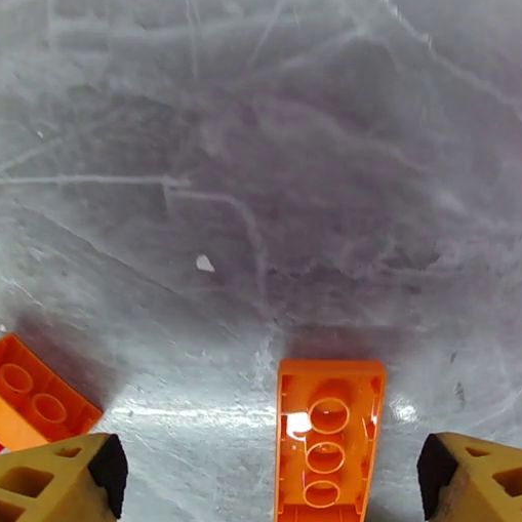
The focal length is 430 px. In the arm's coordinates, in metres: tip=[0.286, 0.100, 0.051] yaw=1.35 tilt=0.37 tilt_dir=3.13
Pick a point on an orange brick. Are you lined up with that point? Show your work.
Orange brick: pixel (329, 445)
Going straight down, the gripper lands at: (284, 394)
Gap right in the image ≈ 0.015 m
Gap up in the image ≈ -0.019 m
Image right, in the arm's axes = (cos(yaw), sin(yaw)) = (cos(1.35), sin(1.35)) = (0.219, 0.976)
Image up, in the arm's axes = (-sin(yaw), cos(yaw)) = (-0.976, 0.219)
Move = gap right × image right + gap up × image up = 0.015 × (0.219, 0.976) + (-0.019) × (-0.976, 0.219) = (0.022, 0.010) m
New position = tip + move = (0.286, 0.100) + (0.022, 0.010) = (0.308, 0.110) m
Distance to move = √(0.022² + 0.010²) = 0.024 m
Lined up (within 0.02 m)? 0.024 ≥ 0.02, so no
